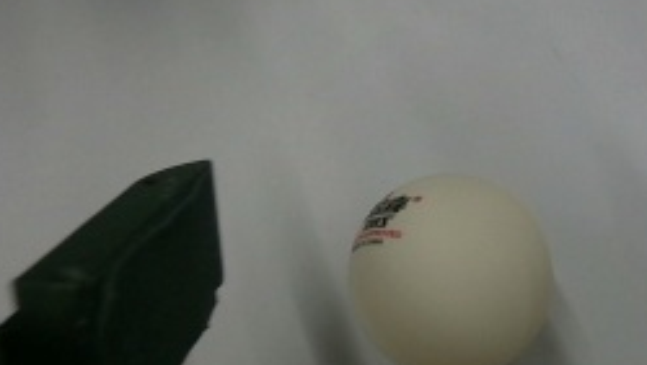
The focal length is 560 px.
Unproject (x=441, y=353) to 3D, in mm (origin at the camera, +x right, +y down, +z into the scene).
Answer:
(21, 30, 98)

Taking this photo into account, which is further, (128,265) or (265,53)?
(265,53)

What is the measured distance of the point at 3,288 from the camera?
0.454ft

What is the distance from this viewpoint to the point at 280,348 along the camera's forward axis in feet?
0.41

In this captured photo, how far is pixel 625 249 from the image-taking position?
0.13 metres

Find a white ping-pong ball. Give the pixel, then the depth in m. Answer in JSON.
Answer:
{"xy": [449, 275], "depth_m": 0.093}

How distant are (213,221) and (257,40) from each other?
91 millimetres

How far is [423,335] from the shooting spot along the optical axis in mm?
97

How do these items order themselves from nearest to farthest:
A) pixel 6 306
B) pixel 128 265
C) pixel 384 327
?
1. pixel 128 265
2. pixel 384 327
3. pixel 6 306

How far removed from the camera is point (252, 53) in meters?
0.17

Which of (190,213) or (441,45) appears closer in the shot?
(190,213)

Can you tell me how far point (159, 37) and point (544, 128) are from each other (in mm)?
114

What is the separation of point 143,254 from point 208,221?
0.059ft

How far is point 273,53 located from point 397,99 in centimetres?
3.9

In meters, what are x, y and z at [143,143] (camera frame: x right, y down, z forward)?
(-0.046, -0.010, 0.154)

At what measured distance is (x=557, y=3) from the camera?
0.547 feet

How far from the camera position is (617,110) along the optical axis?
0.15 m

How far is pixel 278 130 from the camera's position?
153mm
